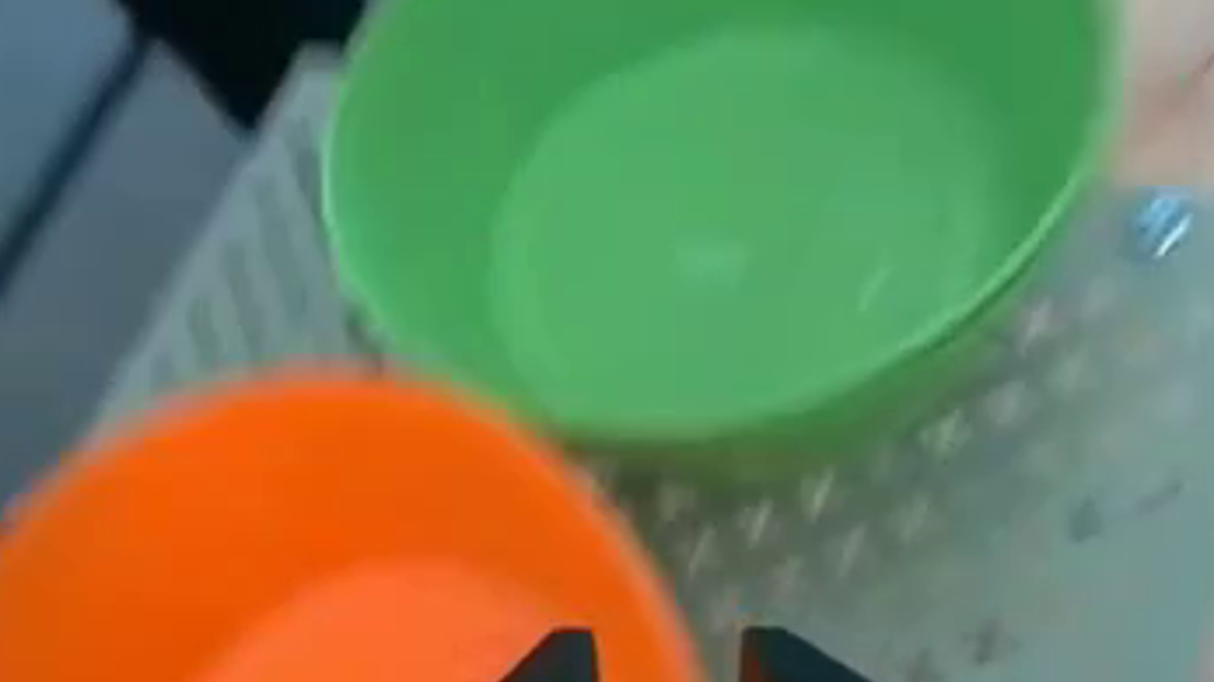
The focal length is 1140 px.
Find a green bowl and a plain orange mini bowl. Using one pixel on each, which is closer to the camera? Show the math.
Green bowl: pixel (722, 124), depth ≈ 21.1 cm
Plain orange mini bowl: pixel (250, 603), depth ≈ 18.3 cm
Compare the depths: 18.3 < 21.1
Closer to the camera: plain orange mini bowl
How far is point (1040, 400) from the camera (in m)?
0.186
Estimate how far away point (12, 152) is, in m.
1.746
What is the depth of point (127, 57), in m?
1.754
